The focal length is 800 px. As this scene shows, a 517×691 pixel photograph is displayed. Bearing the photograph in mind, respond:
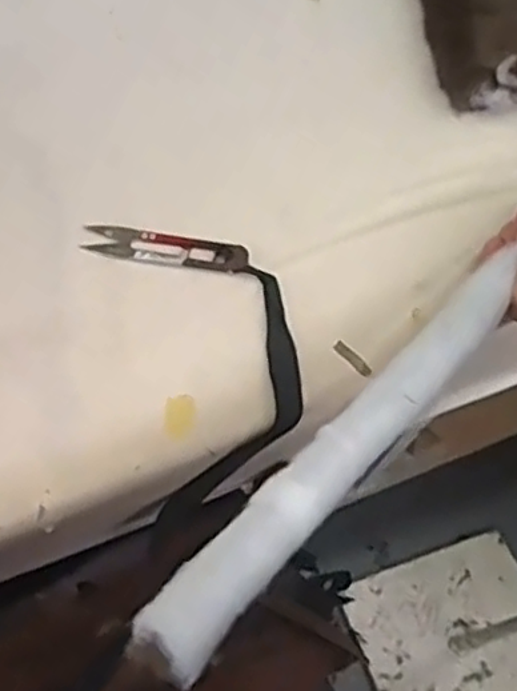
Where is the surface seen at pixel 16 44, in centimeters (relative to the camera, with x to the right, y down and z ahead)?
(-17.5, -21.8, 55.2)

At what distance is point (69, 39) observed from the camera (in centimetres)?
55.0

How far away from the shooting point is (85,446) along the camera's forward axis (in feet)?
1.39

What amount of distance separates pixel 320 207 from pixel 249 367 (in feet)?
0.42

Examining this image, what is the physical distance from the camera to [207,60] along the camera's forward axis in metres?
0.55

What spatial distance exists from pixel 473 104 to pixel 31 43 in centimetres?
31.4

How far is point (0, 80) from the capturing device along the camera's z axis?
0.53 m

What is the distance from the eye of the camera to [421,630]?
1149 mm

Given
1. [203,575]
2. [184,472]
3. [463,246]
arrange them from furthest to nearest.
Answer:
[463,246]
[184,472]
[203,575]

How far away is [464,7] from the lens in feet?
1.80

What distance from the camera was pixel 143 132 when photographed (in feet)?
1.70

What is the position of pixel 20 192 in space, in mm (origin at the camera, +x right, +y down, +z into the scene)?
(-152, -97, 491)

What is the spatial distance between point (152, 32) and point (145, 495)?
0.33 m

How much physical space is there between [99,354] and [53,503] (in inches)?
3.42

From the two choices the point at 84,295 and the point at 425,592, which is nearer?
the point at 84,295

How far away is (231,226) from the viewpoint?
1.613 ft

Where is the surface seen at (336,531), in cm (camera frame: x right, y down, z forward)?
(11.2, 27.3, 121.3)

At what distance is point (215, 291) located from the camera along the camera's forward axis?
47.3cm

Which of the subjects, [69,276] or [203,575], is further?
[69,276]

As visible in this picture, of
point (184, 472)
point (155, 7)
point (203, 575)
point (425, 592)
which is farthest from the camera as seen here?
point (425, 592)

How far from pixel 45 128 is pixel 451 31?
291 mm

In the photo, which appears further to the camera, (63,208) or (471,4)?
(471,4)

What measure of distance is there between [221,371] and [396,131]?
22.5cm
